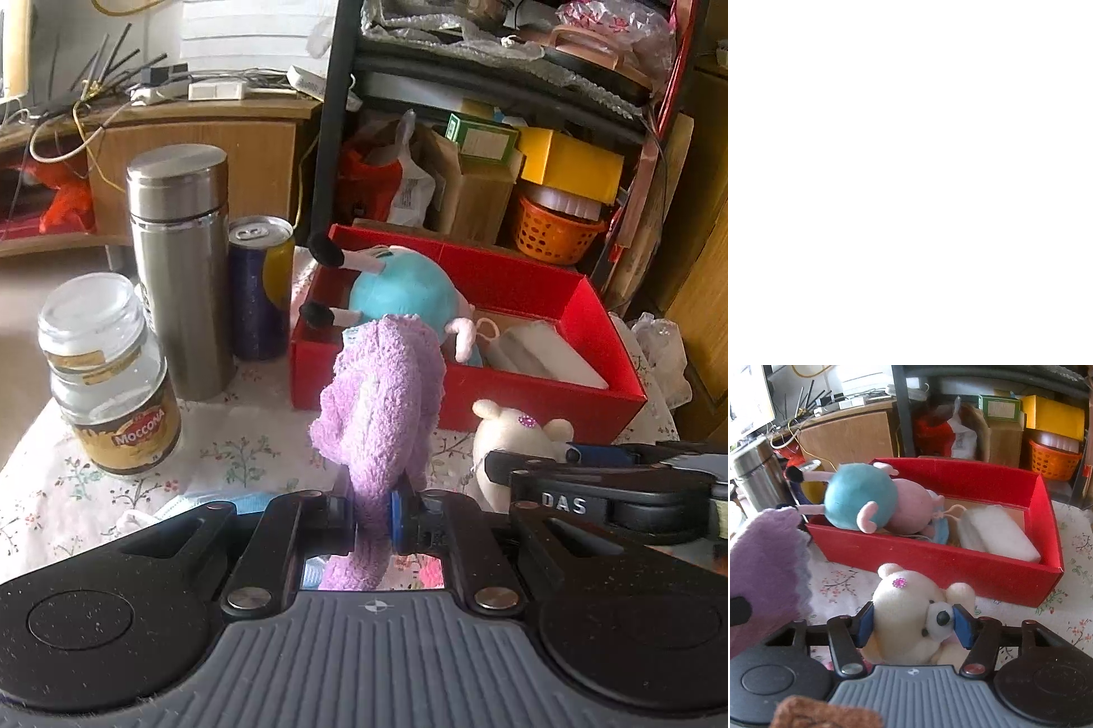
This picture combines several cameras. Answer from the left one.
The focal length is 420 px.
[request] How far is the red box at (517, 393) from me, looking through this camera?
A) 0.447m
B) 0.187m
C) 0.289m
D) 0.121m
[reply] C)
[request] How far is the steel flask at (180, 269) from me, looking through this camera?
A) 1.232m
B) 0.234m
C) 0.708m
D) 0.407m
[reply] B)
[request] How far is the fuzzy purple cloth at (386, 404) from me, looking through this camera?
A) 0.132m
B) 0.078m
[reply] A)
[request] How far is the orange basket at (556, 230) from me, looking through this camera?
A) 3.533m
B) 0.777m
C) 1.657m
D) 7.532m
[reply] B)
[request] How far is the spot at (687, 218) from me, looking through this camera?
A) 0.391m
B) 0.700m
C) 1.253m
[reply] B)
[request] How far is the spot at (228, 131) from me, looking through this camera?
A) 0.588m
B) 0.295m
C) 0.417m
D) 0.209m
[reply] A)
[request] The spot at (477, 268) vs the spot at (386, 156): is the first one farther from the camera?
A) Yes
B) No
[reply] B)
